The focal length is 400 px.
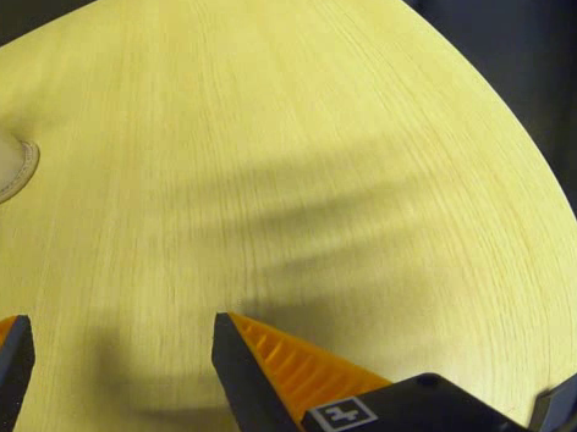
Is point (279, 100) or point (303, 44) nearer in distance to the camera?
point (279, 100)

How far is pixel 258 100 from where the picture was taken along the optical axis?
31.5cm

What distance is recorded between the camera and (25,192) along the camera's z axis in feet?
1.004

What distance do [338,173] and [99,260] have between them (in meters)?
0.181

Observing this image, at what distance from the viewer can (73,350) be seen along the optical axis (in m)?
0.223

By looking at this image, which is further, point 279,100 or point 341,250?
point 279,100

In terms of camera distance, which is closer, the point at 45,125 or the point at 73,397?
the point at 73,397

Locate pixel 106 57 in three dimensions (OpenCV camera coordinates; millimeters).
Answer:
(-206, -216, 397)

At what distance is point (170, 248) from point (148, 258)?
0.017 m

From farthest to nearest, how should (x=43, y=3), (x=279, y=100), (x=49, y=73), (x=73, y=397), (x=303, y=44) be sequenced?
(x=43, y=3)
(x=49, y=73)
(x=303, y=44)
(x=279, y=100)
(x=73, y=397)

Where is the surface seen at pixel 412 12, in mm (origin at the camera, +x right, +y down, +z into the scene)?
(149, -207, 337)

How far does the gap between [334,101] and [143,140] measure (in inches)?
6.52

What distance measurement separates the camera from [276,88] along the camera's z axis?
0.319 m

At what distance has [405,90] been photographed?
0.961ft

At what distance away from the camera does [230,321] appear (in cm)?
15.4

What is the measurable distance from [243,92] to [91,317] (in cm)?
23.9

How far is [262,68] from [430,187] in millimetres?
193

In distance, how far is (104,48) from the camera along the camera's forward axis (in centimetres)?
41.3

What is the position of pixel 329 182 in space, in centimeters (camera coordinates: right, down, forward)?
(2.8, -2.4, 26.5)

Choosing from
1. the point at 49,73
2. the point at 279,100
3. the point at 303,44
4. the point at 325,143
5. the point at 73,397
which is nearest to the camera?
the point at 73,397

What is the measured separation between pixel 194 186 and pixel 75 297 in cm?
12.7

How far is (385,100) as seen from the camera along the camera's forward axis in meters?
0.291

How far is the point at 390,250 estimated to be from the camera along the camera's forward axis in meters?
0.235
